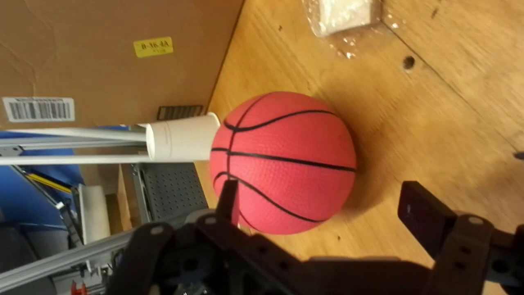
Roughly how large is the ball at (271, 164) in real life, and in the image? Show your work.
Real size ≈ 11.2 cm
Edge pixels: (211, 175), (354, 151)
Size in pixels = √((354 − 211)² + (175 − 151)²) = 145 px
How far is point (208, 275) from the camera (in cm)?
11.5
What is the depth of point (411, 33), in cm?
20.6
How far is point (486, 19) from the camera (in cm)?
16.8
